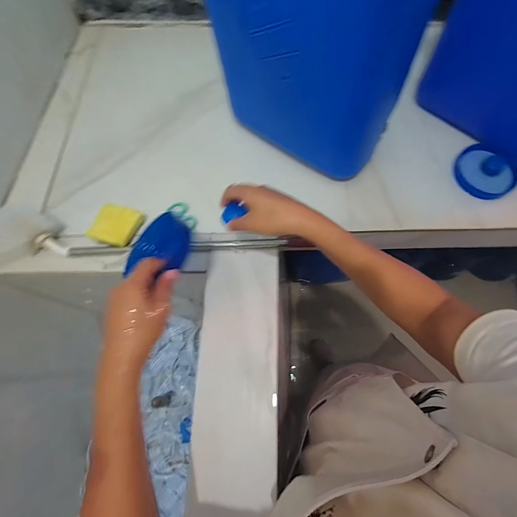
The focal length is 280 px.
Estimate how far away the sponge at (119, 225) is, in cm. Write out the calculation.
Edges: (125, 207), (103, 244)
Actual span ≈ 8.2 cm
Span in the image = √((125 − 103)² + (244 − 207)²) = 43 px
Distance from the camera = focal length × actual span / span in the image = 280 × 8.2 / 43 = 53.4 cm
